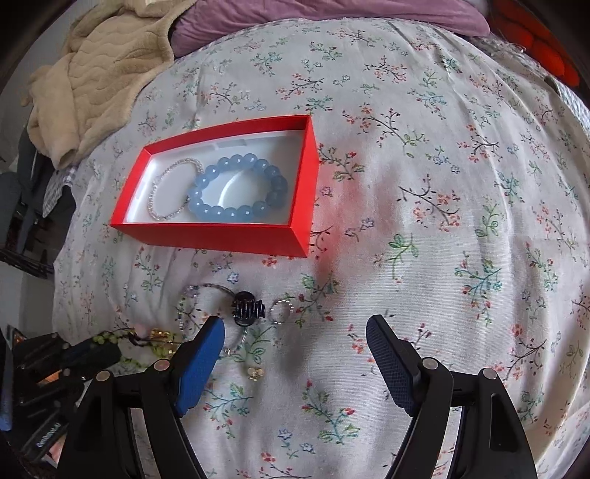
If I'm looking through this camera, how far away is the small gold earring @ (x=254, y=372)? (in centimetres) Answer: Depth: 15.2cm.
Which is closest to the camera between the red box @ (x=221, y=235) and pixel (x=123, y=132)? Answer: I'd say the red box @ (x=221, y=235).
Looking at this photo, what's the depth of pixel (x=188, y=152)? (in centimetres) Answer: About 18.0cm from the camera.
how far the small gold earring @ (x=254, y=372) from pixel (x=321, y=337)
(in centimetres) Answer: That's roughly 5.7cm.
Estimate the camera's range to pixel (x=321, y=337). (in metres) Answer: Depth: 0.145m.
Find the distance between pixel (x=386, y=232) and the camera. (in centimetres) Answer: I'd estimate 15.5cm.
